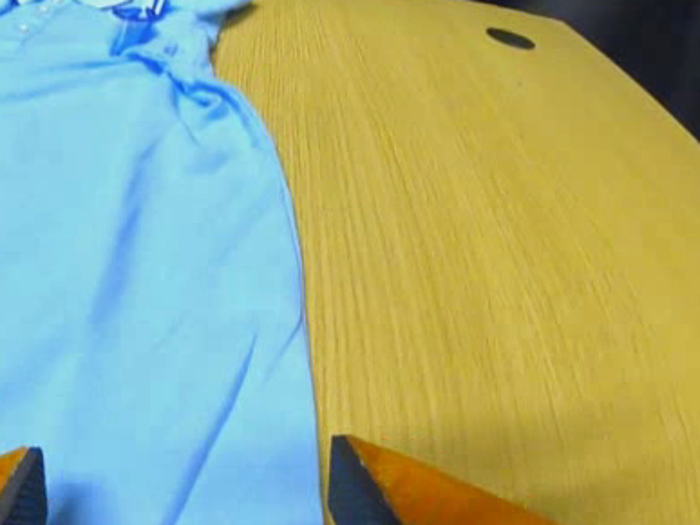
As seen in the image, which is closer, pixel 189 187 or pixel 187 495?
pixel 187 495

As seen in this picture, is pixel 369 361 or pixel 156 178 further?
pixel 156 178

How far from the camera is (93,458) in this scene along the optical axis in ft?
0.529

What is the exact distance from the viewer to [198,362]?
0.656 feet

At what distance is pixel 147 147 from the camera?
0.949 ft

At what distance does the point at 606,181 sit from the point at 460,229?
155 mm

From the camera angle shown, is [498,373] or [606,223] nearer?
[498,373]

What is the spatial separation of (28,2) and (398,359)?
0.484 m

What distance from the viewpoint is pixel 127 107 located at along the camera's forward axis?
0.314 m

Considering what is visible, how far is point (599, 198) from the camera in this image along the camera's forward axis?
14.04 inches

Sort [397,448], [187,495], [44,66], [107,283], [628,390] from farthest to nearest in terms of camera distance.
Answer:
1. [44,66]
2. [628,390]
3. [107,283]
4. [397,448]
5. [187,495]

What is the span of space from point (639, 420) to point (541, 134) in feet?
0.835

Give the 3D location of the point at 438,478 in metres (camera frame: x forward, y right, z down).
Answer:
(0.131, 0.024, 0.059)

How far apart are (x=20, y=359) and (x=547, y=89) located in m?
0.475

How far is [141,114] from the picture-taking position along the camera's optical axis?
12.18 inches

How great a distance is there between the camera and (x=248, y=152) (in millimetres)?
301

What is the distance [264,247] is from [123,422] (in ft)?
0.359

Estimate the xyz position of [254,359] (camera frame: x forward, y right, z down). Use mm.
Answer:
(207, -34, 40)

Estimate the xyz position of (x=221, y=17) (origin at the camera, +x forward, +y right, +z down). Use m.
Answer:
(0.447, -0.101, -0.239)

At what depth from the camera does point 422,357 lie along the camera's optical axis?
229 millimetres

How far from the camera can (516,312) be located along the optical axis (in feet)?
0.854

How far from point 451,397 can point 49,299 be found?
16.2cm

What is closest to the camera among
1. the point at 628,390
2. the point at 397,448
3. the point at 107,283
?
the point at 397,448
